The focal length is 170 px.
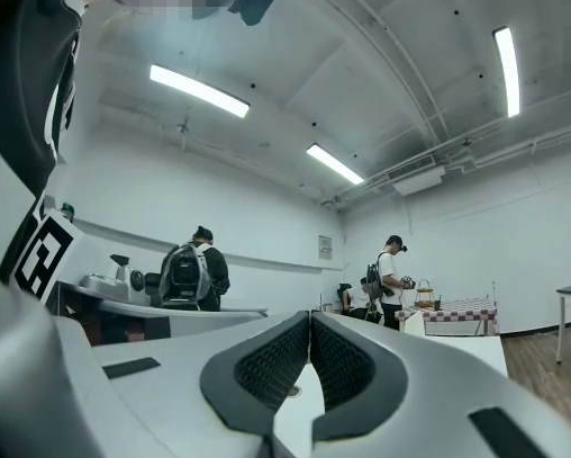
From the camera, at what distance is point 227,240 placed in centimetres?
292.3

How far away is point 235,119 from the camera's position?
244.3cm

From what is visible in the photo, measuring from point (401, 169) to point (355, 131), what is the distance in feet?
3.617

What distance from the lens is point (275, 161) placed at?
129.98 inches

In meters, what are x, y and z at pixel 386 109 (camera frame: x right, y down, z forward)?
(1.501, -1.868, 2.002)

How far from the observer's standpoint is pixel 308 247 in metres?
3.805

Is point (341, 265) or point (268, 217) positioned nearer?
point (268, 217)

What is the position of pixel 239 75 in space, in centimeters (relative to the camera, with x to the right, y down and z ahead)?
(-69.0, -205.9, 183.5)

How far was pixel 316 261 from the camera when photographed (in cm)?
383.9

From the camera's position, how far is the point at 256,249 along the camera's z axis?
317.2cm

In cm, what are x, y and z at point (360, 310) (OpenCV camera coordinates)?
(151.3, 170.6, 311.3)

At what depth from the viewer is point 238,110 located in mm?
1771

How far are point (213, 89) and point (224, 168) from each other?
1706mm

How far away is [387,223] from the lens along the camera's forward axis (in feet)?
11.455

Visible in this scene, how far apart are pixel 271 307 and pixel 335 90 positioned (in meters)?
3.768

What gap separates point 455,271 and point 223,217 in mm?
4304

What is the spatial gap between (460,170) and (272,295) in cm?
447.7

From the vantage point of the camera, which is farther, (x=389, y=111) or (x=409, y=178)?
(x=409, y=178)

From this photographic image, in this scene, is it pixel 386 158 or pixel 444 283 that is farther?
pixel 386 158

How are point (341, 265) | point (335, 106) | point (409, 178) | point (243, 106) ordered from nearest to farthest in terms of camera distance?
point (243, 106), point (335, 106), point (409, 178), point (341, 265)

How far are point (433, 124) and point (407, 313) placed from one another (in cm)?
306.6

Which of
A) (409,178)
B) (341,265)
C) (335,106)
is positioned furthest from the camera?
(341,265)

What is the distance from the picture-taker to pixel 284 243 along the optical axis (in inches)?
137.99
